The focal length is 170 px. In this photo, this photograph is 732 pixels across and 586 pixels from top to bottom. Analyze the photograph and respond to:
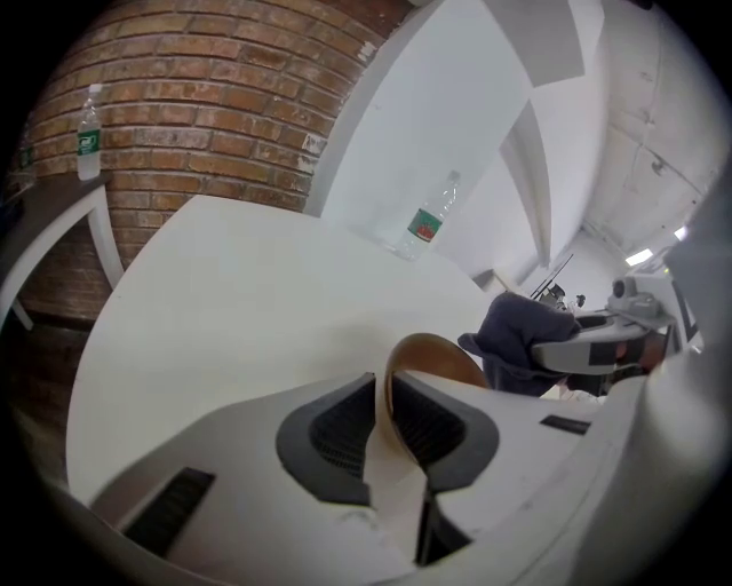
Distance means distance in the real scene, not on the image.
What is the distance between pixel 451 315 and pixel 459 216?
687 millimetres

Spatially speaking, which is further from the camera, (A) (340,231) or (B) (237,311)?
(A) (340,231)

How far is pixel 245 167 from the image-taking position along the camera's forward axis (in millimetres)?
322

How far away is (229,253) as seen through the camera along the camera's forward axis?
0.160 metres

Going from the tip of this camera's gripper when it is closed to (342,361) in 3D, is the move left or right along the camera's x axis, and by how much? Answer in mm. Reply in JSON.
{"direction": "left", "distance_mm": 35}

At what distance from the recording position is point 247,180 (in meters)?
0.347

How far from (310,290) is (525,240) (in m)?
1.992

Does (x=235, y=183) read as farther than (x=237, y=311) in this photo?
Yes

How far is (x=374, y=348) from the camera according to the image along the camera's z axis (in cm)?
17.1

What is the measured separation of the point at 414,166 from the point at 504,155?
2.325 ft

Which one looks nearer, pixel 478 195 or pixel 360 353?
pixel 360 353

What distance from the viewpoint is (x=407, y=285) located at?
311mm

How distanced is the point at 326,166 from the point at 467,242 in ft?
2.983

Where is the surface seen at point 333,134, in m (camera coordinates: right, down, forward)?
(-0.100, -0.390, 0.338)

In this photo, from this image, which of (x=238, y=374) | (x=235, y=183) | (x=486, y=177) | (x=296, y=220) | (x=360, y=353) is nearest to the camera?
(x=238, y=374)

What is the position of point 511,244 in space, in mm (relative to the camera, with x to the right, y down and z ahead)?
(1199, -397, 1231)

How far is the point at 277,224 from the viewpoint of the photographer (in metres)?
0.252

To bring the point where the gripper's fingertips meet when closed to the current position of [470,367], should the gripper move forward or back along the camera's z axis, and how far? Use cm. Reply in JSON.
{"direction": "forward", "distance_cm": 2.6}

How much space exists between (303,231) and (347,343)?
214mm

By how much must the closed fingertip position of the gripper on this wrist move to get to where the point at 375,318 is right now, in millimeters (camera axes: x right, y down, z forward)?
(-5, -19, 96)

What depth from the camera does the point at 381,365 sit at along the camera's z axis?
15.9 cm

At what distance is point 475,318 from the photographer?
353mm

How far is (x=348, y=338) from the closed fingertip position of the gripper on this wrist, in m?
0.065

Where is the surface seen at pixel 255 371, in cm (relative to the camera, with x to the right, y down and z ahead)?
(-8.2, 5.7, 10.0)

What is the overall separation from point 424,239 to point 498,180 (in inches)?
30.92

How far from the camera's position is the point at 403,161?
329 millimetres

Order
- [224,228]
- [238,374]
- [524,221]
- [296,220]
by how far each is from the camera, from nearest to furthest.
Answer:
[238,374] → [224,228] → [296,220] → [524,221]
